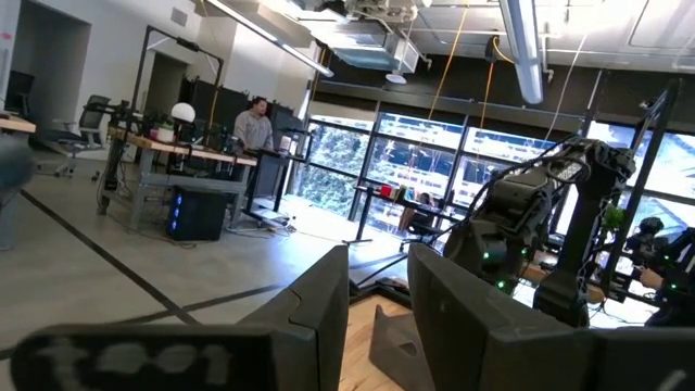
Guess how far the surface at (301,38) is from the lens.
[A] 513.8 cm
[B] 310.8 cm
[A] 513.8 cm
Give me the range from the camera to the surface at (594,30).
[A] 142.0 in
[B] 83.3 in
[A] 142.0 in
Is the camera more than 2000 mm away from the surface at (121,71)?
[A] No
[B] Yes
[B] Yes
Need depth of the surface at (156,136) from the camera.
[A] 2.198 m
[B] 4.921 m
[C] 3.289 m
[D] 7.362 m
[C] 3.289 m
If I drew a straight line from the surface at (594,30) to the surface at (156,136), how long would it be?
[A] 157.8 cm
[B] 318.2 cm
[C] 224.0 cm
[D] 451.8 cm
[D] 451.8 cm
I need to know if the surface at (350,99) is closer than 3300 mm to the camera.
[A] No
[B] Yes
[A] No
